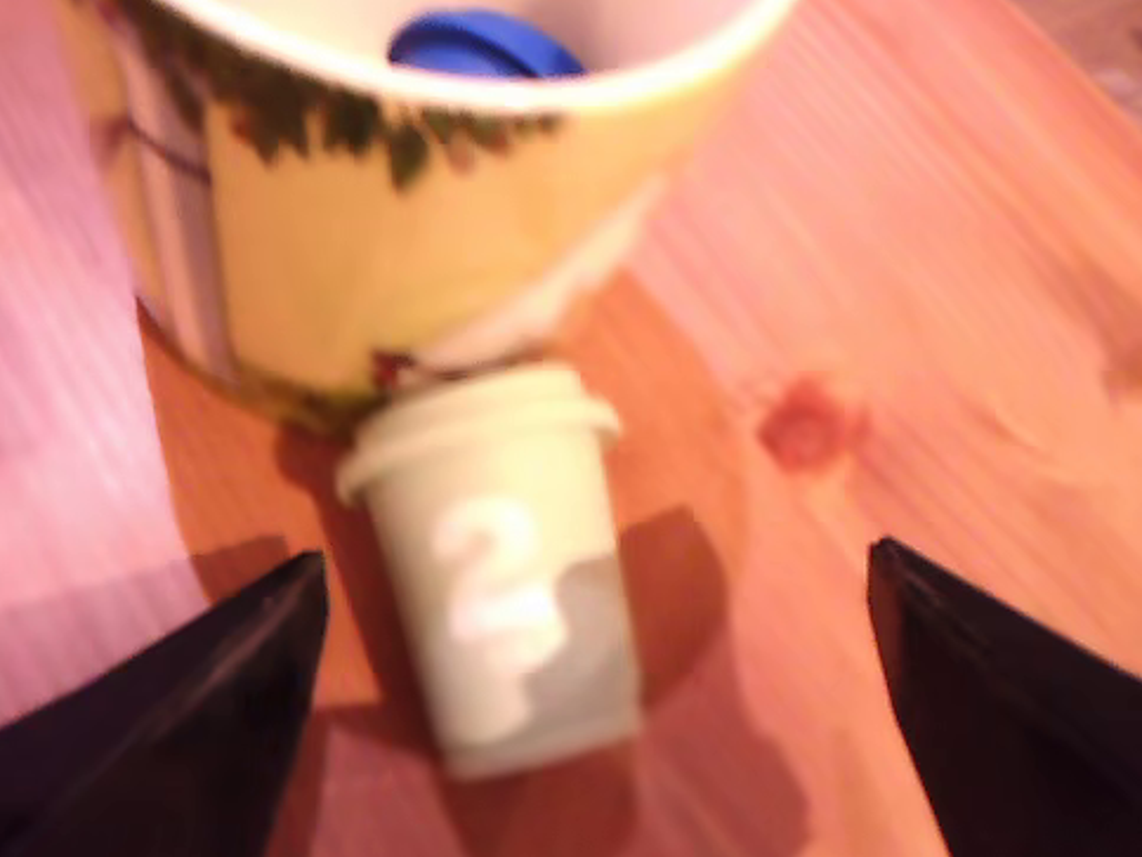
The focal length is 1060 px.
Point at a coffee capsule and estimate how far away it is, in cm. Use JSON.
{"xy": [496, 584], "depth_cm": 11.8}
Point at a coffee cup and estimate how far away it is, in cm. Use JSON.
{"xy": [381, 168], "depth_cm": 9.4}
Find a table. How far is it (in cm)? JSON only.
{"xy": [1018, 265], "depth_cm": 20.3}
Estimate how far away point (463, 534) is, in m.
0.119
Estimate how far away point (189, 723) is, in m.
0.093
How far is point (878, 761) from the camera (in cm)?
14.8
